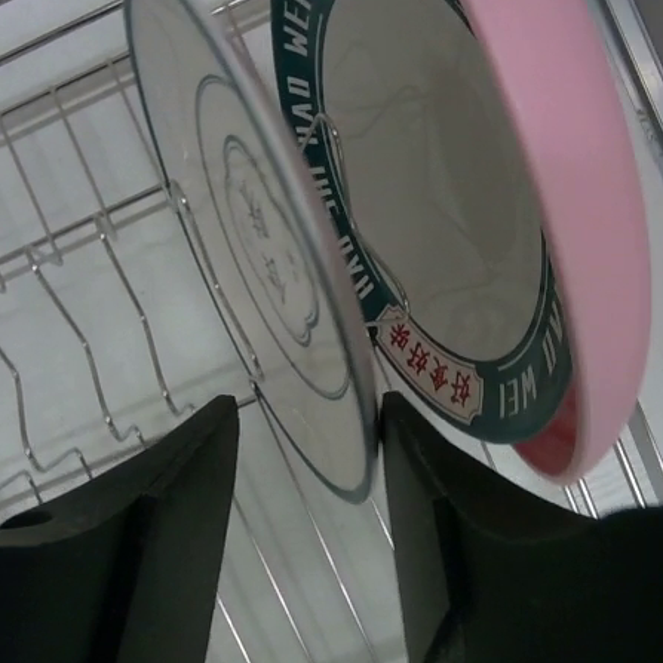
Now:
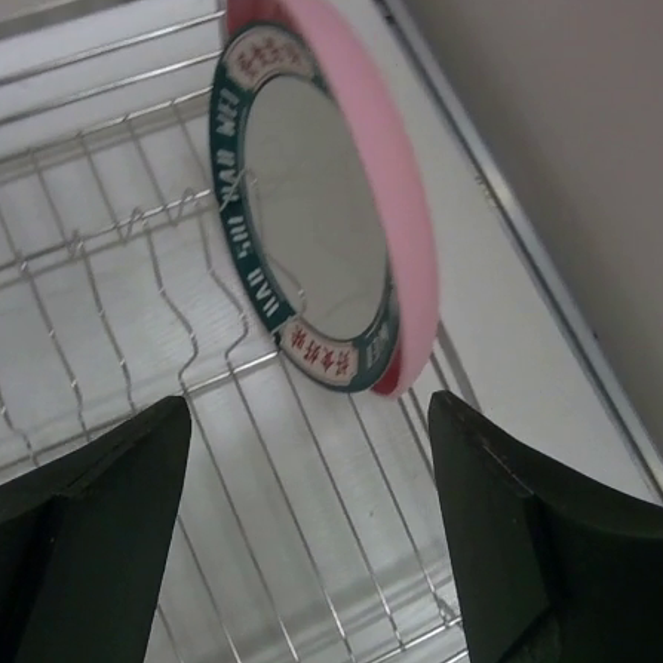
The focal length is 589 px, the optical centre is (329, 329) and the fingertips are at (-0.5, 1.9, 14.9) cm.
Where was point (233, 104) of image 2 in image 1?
[304, 10]
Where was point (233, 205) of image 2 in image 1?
[313, 150]
